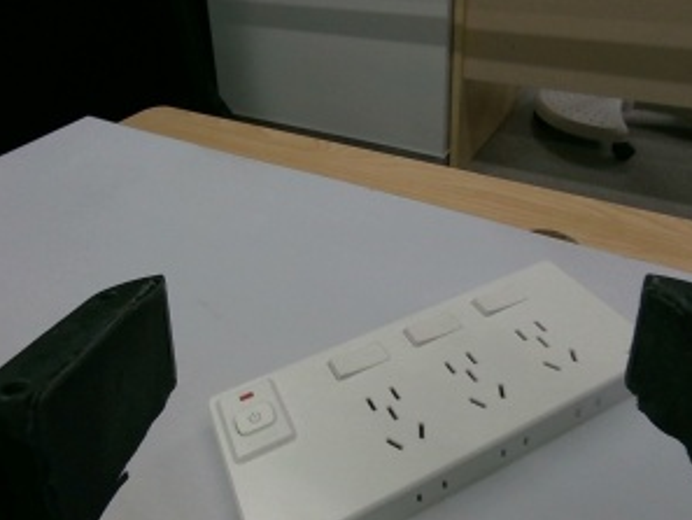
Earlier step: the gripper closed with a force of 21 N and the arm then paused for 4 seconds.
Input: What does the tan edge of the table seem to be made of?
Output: It seems to be made of wood or a wood-look board.
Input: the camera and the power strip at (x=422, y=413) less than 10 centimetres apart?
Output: No.
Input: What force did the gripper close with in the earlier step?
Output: The gripper closed with a force of 21 N.
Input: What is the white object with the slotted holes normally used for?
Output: It is normally used to supply electricity to several plugged-in devices at once.
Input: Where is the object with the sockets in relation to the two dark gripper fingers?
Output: It lies on the pale tabletop surface, between the two dark gripper fingers.
